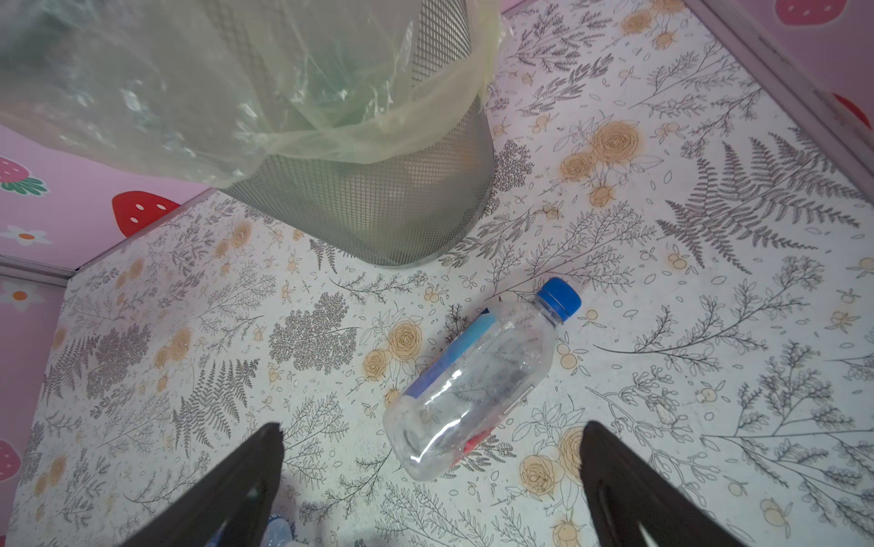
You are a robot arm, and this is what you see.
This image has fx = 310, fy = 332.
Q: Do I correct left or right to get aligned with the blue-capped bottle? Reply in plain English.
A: The blue-capped bottle? right.
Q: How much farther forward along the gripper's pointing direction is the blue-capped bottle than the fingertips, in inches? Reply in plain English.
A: Estimated 6.2 in.
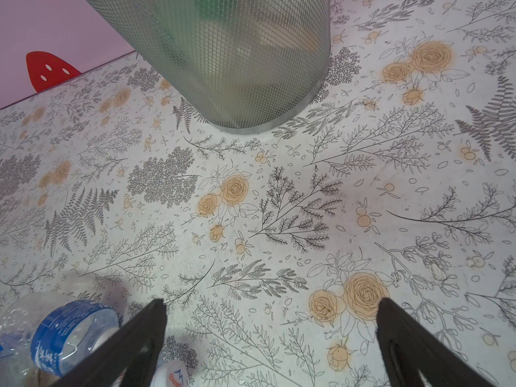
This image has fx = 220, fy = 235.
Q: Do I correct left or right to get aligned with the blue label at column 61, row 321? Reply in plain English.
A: The blue label at column 61, row 321? left.
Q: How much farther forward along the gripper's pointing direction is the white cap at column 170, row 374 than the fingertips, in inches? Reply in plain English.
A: Estimated 1.8 in.
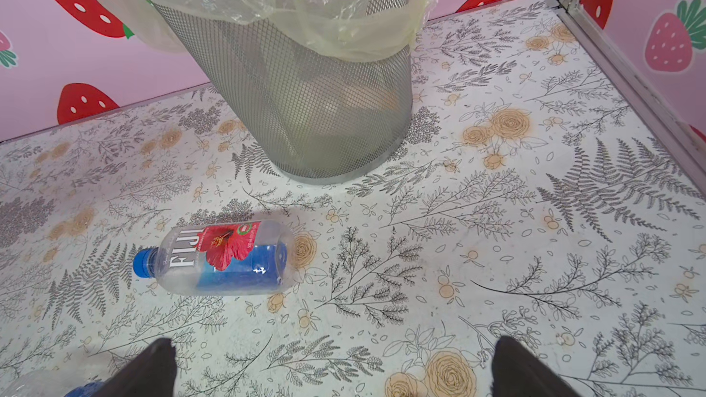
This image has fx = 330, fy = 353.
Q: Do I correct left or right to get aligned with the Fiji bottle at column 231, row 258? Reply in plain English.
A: The Fiji bottle at column 231, row 258? left.
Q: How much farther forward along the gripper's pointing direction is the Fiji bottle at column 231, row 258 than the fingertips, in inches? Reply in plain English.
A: Estimated 7.1 in.
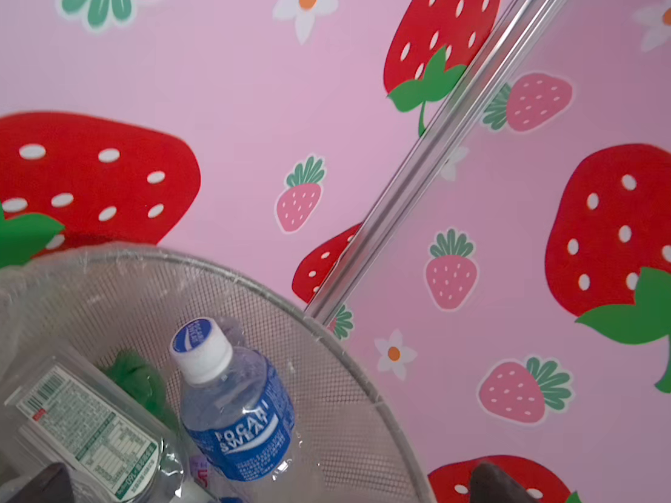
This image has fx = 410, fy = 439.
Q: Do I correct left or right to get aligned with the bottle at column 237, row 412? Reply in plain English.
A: The bottle at column 237, row 412? left.
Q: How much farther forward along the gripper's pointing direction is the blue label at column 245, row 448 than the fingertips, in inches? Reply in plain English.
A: Estimated 4.3 in.
